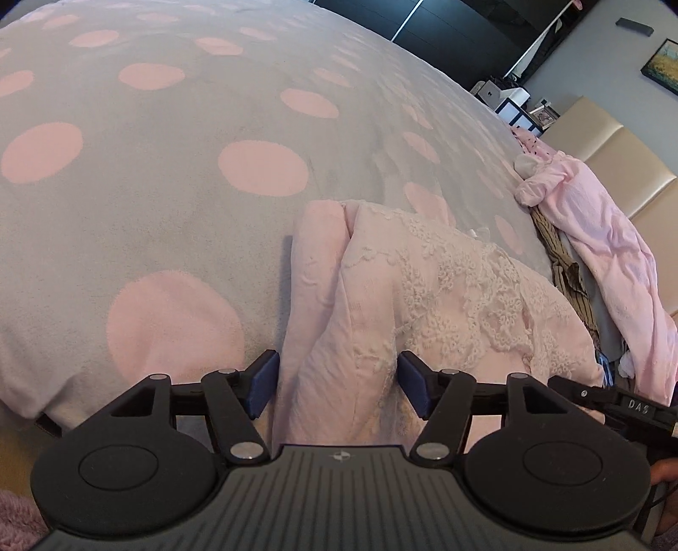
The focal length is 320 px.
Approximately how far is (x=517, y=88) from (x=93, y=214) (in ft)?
6.544

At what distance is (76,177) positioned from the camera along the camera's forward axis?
13.7 centimetres

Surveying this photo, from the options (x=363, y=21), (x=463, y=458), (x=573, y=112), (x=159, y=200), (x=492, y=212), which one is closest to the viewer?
(x=463, y=458)

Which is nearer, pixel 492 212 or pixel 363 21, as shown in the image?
pixel 492 212

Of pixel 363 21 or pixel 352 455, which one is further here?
pixel 363 21

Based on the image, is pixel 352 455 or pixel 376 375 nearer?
pixel 352 455

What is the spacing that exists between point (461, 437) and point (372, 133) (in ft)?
1.174

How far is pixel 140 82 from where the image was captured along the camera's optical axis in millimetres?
211

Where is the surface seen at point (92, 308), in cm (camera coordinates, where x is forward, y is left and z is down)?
(11.4, 11.4, 1.1)

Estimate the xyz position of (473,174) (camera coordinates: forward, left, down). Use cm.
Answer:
(47.0, -21.7, -18.0)

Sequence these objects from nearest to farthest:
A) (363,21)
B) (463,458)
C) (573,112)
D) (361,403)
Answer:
1. (463,458)
2. (361,403)
3. (573,112)
4. (363,21)

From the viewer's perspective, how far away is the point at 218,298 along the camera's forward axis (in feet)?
0.502

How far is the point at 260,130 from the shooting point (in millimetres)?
247

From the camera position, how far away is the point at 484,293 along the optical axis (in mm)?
185

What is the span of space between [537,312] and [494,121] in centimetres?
123.5

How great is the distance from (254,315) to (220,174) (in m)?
0.107

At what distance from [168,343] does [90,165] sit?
0.432 ft

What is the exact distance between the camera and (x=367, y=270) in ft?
0.471

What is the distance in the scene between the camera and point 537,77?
5.108 ft

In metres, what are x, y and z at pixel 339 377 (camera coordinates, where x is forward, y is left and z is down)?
(0.117, 0.000, 0.035)

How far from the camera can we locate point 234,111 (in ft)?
0.808

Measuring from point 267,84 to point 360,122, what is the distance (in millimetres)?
121

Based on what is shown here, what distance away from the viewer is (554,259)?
17.58 inches
